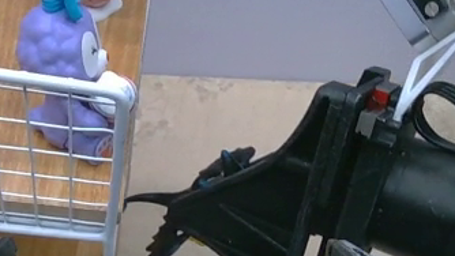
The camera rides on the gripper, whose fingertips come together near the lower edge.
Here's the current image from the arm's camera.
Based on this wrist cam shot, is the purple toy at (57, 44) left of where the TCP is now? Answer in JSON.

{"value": true}

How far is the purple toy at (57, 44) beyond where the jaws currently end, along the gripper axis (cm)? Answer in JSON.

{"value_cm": 6.4}

